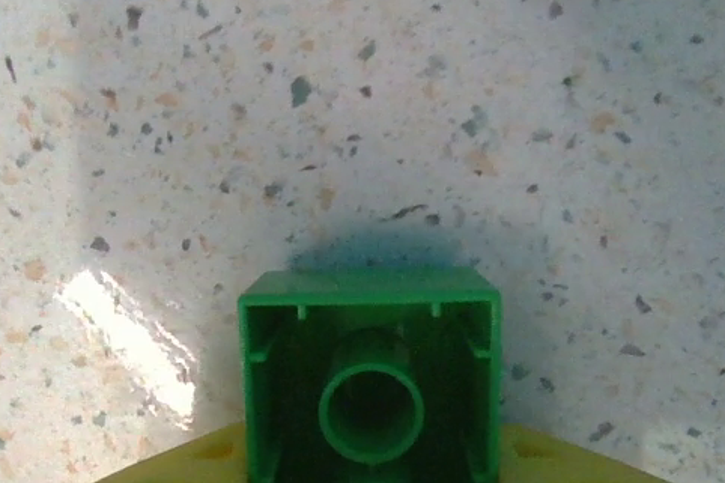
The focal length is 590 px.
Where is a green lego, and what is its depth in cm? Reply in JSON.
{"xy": [373, 364], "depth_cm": 7.2}
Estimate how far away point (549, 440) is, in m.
0.08
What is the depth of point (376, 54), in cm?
9.0
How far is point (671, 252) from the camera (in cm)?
9.2
